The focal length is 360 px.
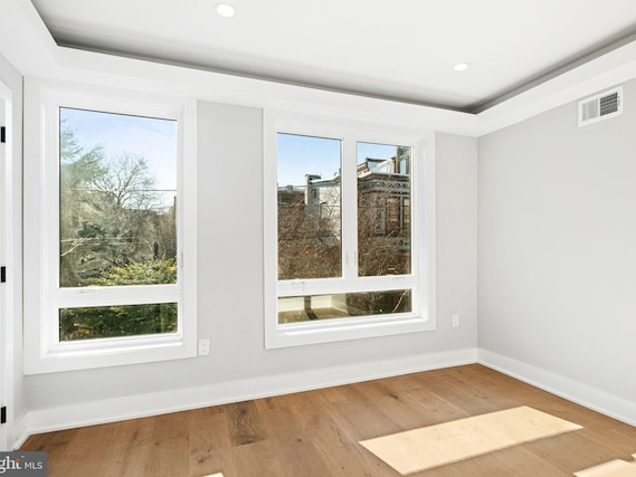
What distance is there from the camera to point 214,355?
9.41 ft

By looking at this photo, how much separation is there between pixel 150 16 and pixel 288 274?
2.11 meters

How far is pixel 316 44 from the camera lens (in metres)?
2.49

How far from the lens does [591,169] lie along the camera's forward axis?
8.88 ft

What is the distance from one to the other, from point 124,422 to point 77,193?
1.68m

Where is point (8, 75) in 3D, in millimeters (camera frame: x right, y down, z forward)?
(-1863, -984, 2231)

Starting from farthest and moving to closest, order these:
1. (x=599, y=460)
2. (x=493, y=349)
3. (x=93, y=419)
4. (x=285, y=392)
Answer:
1. (x=493, y=349)
2. (x=285, y=392)
3. (x=93, y=419)
4. (x=599, y=460)

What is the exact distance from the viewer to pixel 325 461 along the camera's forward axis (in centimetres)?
210

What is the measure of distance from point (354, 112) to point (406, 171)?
0.93m

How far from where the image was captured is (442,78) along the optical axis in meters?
3.02

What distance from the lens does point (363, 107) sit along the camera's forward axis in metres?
3.12

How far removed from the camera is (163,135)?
2.90m

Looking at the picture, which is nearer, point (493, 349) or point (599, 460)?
point (599, 460)

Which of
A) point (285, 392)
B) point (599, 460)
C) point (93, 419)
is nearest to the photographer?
point (599, 460)

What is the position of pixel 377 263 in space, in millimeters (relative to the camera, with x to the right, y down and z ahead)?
(594, 245, 3597)

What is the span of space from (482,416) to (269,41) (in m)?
3.04

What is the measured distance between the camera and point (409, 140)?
12.0ft

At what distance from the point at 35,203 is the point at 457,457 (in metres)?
3.12

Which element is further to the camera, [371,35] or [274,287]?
[274,287]

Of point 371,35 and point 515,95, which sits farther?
point 515,95

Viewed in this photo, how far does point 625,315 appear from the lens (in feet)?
8.19

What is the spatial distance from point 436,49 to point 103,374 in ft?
10.9

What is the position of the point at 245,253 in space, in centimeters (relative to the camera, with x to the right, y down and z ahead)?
(-59, 12, 298)
